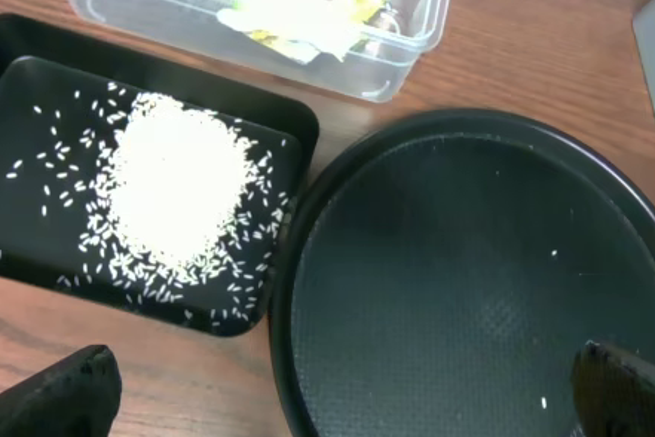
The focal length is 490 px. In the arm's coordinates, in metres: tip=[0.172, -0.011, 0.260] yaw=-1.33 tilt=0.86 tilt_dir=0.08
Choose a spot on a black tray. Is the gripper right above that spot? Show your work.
Black tray: pixel (20, 64)
Spot straight below the gripper: (276, 384)
Offset right in the picture: about -0.226 m
Offset up in the picture: about 0.242 m
Picture right, in the arm's axes = (cos(yaw), sin(yaw)) = (cos(-1.33), sin(-1.33)) = (0.238, -0.971)
Picture up, in the arm's axes = (-sin(yaw), cos(yaw)) = (0.971, 0.238)
Move = offset right * picture right + offset up * picture up = -0.226 * (0.238, -0.971) + 0.242 * (0.971, 0.238) = (0.181, 0.277) m
New position = tip + move = (0.172, -0.011) + (0.181, 0.277) = (0.353, 0.266) m
Length of the move = sqrt(0.181^2 + 0.277^2) = 0.331 m
Lined up (within 0.02 m)? 0.331 >= 0.02, so no
